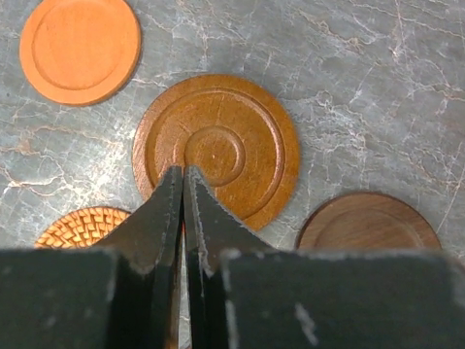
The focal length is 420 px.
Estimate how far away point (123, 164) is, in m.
0.29
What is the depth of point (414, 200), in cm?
26.6
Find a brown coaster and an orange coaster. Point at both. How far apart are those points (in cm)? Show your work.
Brown coaster: at (215, 126), depth ≈ 28.0 cm
Orange coaster: at (82, 31), depth ≈ 30.3 cm
Offset in the image plane ≈ 11.8 cm
Depth offset = 30.3 − 28.0 = 2.3 cm
Total distance = √(offset in the image plane² + depth offset²) = √(11.8² + 2.3²) = 12.0 cm
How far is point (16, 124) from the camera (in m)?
0.30
